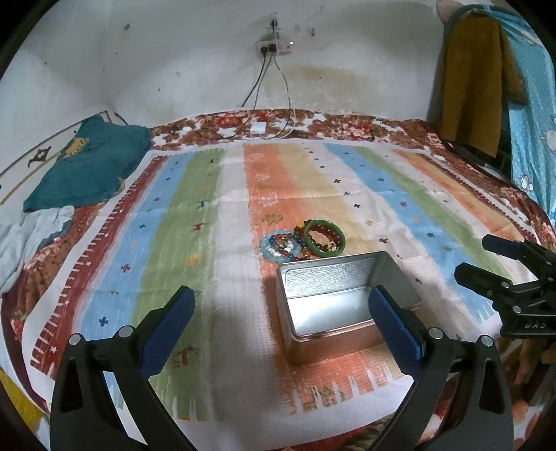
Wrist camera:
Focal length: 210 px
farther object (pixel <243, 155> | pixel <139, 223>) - Pixel <243, 155>.
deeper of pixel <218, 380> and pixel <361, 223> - Pixel <361, 223>.
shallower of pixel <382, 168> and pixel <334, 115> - Pixel <382, 168>.
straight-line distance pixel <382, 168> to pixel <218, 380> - 70.3 cm.
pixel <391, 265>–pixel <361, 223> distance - 17.9 cm.
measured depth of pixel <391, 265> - 23.5 cm.
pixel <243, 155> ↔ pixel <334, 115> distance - 66.6 cm.
